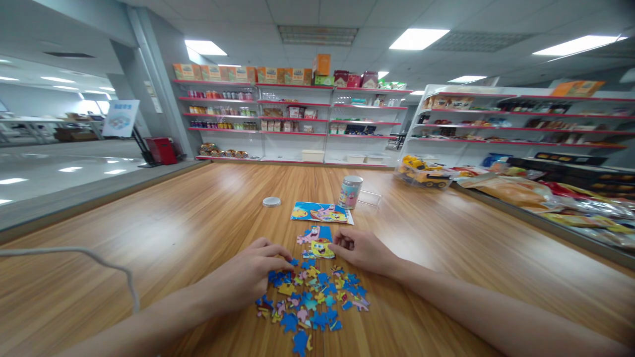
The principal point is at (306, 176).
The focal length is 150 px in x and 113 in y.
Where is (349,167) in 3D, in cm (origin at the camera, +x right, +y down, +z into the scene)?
(24.9, -7.1, 90.3)

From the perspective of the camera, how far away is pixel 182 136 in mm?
2734

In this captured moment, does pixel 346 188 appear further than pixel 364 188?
No

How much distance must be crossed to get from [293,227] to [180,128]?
334.1 centimetres

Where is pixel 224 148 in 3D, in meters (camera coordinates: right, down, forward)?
(-1.609, -0.720, 3.019)

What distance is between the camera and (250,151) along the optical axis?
3056 mm

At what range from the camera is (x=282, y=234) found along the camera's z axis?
1.142 feet

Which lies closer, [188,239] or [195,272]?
[195,272]

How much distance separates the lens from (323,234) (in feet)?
1.150

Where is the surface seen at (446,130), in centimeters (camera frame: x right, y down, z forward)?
(253.5, -109.6, 281.7)

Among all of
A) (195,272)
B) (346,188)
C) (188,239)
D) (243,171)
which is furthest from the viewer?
(243,171)

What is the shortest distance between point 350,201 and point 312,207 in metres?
0.114

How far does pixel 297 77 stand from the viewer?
217.6 centimetres

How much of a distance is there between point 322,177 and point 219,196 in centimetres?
43.0

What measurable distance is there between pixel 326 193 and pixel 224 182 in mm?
407

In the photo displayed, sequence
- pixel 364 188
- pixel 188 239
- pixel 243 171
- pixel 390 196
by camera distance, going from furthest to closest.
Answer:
1. pixel 243 171
2. pixel 364 188
3. pixel 390 196
4. pixel 188 239

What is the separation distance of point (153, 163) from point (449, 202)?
390.0 cm

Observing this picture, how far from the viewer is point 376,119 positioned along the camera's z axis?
2.572 m

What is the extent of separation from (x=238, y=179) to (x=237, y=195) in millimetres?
166

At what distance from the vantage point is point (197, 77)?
2247mm

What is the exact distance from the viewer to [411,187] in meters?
0.663

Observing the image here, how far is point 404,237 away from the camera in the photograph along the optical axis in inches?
13.94
